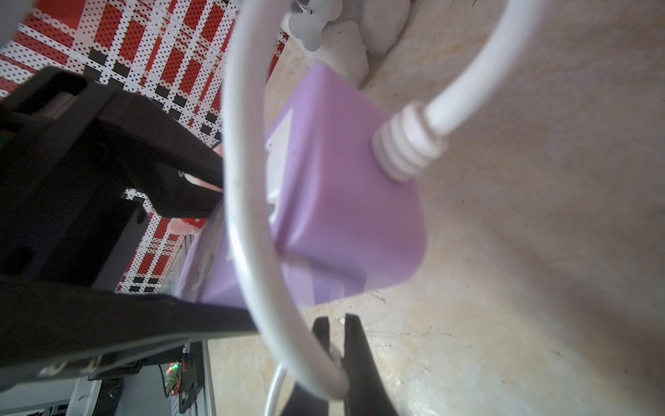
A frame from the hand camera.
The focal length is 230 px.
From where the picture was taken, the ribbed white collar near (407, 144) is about 5.1 centimetres away.
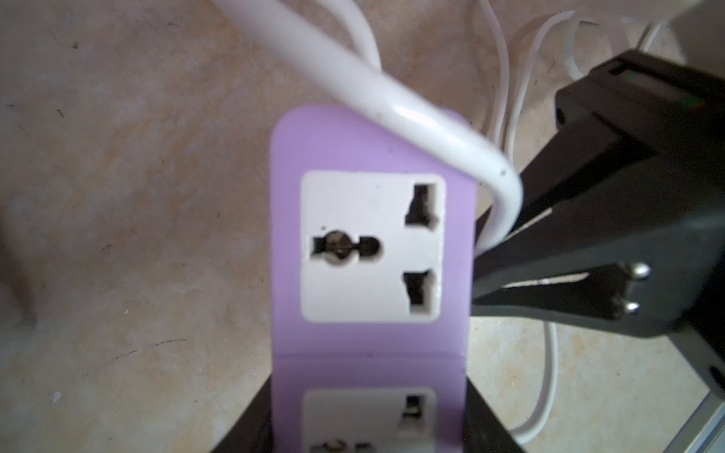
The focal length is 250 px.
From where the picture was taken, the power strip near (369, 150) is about 5.7 centimetres away.
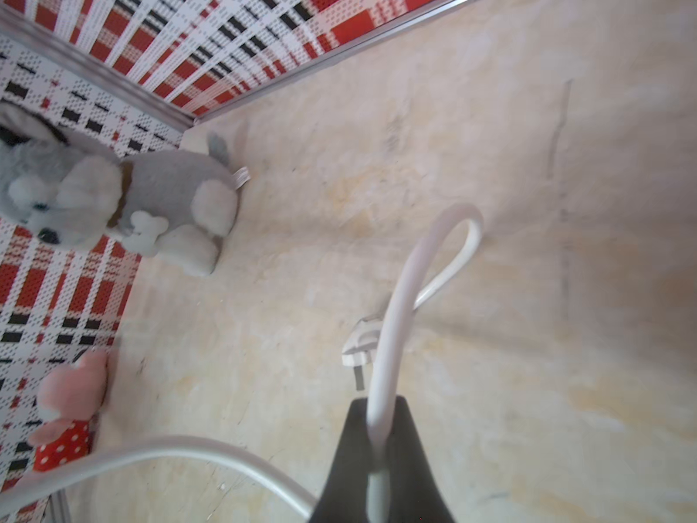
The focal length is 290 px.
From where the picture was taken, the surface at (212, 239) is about 43.1 centimetres away.
